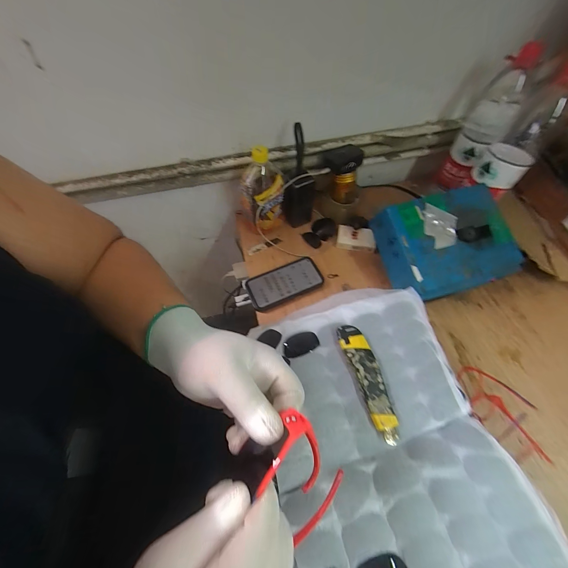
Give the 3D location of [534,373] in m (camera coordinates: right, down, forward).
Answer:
(0.468, 0.167, 0.489)

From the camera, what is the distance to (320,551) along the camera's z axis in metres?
0.290

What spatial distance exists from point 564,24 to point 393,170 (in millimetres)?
380

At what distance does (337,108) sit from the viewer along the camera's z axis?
626 millimetres

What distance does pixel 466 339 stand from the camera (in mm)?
527

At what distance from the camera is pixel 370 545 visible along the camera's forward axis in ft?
0.962

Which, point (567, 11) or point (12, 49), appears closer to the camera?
point (12, 49)

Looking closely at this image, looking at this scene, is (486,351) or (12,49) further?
(486,351)

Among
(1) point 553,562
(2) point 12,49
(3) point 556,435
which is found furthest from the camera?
(3) point 556,435

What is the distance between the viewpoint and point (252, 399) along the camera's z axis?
0.607 ft

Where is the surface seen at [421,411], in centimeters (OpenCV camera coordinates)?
(19.0, 17.6, 36.1)

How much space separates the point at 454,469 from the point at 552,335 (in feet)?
1.329

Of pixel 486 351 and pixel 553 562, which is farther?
pixel 486 351

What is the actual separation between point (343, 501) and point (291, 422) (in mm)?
213

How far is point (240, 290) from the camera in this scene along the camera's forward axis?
674 millimetres

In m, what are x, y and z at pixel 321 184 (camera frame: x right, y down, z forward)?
(0.088, -0.231, 0.611)

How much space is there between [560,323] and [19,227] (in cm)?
85.0

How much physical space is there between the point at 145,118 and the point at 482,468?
69.7 cm

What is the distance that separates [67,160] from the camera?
0.526m

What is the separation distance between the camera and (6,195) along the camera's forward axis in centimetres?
20.3

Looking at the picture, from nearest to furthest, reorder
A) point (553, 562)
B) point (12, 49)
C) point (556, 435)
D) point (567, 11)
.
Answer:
point (553, 562)
point (12, 49)
point (556, 435)
point (567, 11)

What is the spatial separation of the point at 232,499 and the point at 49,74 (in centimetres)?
59.9

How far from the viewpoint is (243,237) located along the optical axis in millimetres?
791
